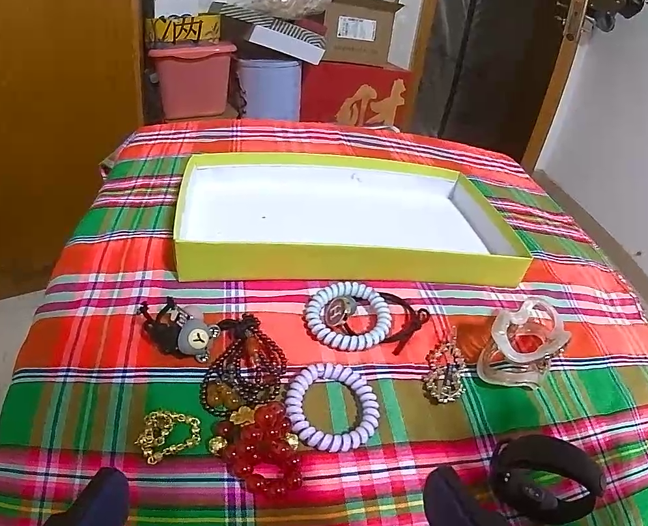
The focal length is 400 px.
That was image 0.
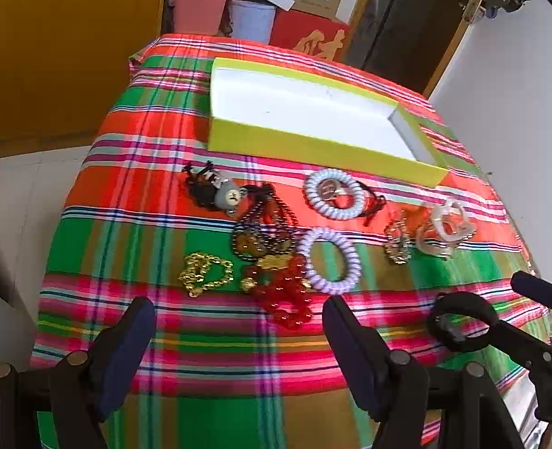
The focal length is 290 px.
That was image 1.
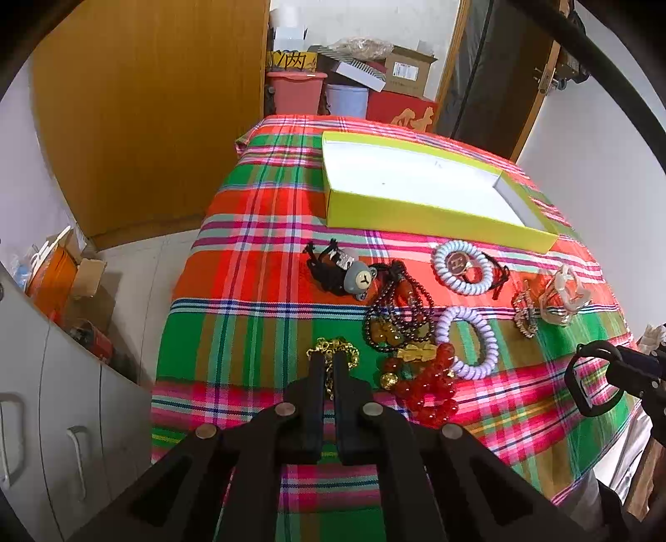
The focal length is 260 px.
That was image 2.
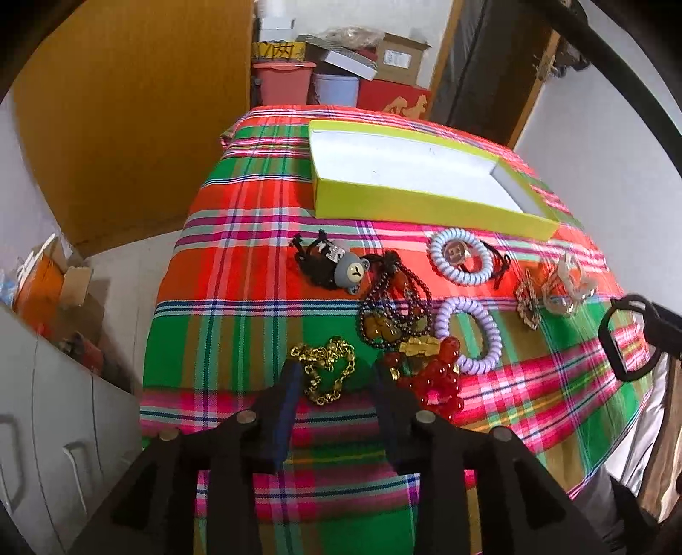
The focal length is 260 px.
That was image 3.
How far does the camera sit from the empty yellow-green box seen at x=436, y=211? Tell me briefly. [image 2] Measured from the camera, the empty yellow-green box seen at x=436, y=211 is 18.8 centimeters away.
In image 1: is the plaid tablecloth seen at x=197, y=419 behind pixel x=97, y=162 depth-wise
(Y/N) N.
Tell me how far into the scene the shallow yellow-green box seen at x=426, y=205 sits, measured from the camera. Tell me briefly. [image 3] The shallow yellow-green box seen at x=426, y=205 sits 18.8 centimeters from the camera.
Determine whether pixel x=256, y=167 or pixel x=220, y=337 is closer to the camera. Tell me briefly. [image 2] Between pixel x=256, y=167 and pixel x=220, y=337, the one that comes first in depth is pixel x=220, y=337.
